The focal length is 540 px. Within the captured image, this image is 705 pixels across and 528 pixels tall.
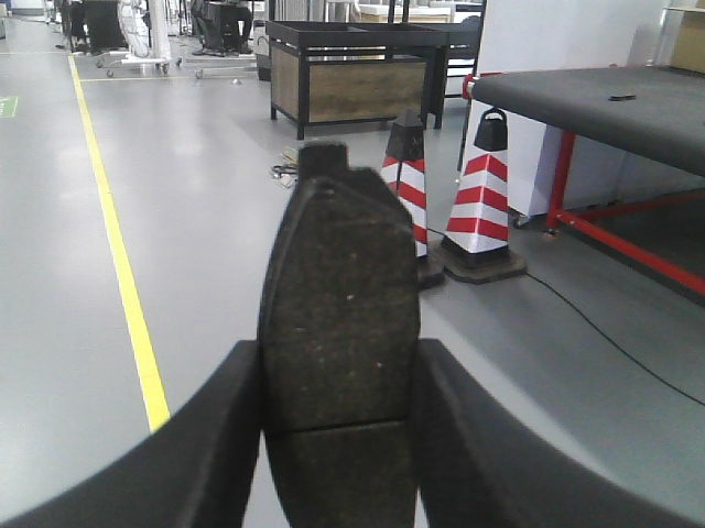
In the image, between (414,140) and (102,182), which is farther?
(102,182)

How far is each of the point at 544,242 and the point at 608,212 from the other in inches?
15.88

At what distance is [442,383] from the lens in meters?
0.100

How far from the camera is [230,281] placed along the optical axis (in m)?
2.097

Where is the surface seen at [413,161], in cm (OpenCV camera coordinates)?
(27.1, -29.5, 201.3)

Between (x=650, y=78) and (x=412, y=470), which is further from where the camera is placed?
(x=650, y=78)

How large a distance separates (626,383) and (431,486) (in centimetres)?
186.4

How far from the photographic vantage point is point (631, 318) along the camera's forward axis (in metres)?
2.022

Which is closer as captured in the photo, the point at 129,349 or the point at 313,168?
the point at 313,168

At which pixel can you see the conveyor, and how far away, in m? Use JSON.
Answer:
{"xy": [617, 110], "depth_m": 1.637}

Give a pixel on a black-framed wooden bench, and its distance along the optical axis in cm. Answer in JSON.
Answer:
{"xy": [353, 77], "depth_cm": 392.6}

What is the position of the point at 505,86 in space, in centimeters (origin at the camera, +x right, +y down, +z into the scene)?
(59.4, -55.8, 197.2)

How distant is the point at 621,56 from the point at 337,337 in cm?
278.8

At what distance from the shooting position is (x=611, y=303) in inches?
82.98

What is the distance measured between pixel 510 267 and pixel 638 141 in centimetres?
85.0

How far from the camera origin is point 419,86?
4196mm

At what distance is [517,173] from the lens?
2.598 m

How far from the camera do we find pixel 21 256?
7.193 feet

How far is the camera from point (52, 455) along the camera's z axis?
1.323 m
